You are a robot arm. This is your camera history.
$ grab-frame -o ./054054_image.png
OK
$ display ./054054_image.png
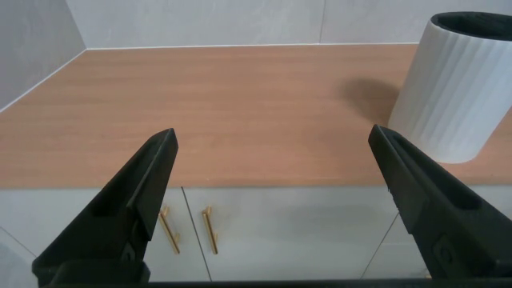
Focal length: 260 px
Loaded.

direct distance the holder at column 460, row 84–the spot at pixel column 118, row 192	17.4 inches
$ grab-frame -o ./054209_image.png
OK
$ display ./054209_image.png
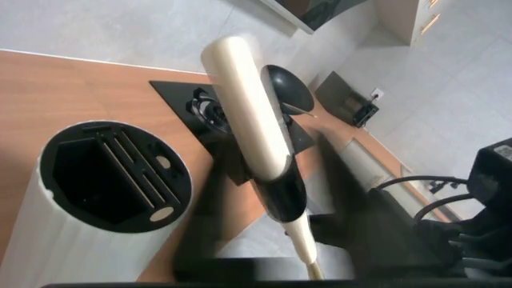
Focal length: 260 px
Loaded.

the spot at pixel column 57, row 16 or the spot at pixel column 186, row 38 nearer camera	the spot at pixel column 57, row 16
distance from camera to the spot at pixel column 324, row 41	53.1 inches
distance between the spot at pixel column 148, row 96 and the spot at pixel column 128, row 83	2.3 inches
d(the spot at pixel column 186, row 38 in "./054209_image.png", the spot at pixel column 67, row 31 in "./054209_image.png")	12.0 inches
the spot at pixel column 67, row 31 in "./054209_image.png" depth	21.8 inches
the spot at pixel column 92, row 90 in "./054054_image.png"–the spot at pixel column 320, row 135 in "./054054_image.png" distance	21.7 inches
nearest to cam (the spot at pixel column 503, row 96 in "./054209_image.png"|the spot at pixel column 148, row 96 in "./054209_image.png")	the spot at pixel column 148, row 96 in "./054209_image.png"
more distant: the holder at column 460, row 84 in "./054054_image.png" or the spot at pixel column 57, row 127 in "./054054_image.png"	the spot at pixel column 57, row 127 in "./054054_image.png"
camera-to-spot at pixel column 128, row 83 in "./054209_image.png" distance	26.1 inches
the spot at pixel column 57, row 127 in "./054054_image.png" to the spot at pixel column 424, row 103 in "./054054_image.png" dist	26.4 inches
